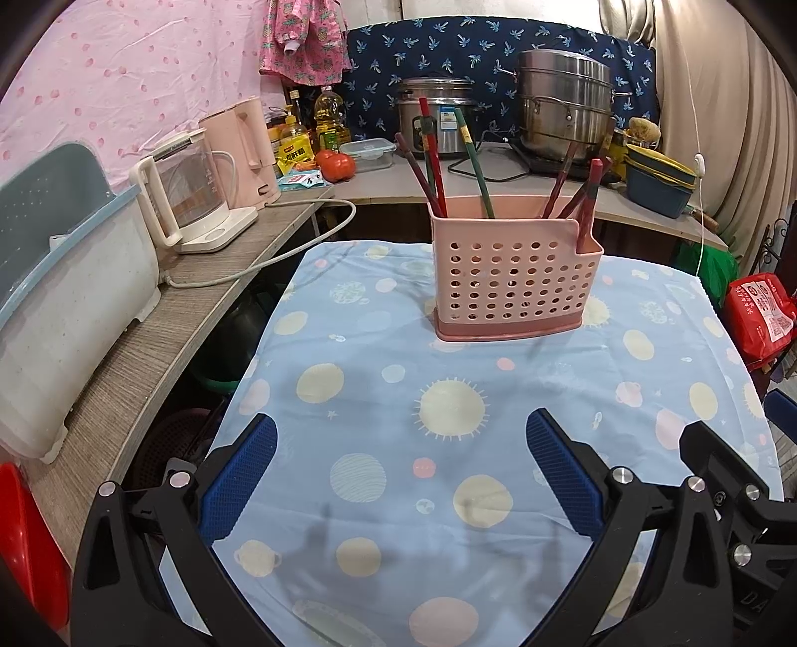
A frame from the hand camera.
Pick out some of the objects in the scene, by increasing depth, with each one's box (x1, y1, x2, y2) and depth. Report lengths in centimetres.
- chopstick: [576, 159, 604, 254], 21.3 cm
- chopstick: [556, 157, 611, 218], 22.2 cm
- chopstick: [419, 97, 447, 217], 25.0 cm
- pink plastic utensil holder: [430, 195, 604, 342], 27.9 cm
- glass electric kettle: [130, 129, 257, 253], 41.3 cm
- stainless steel steamer pot: [498, 49, 627, 161], 52.5 cm
- red tomato: [319, 153, 355, 183], 69.9 cm
- cooking oil bottle: [314, 86, 351, 151], 82.7 cm

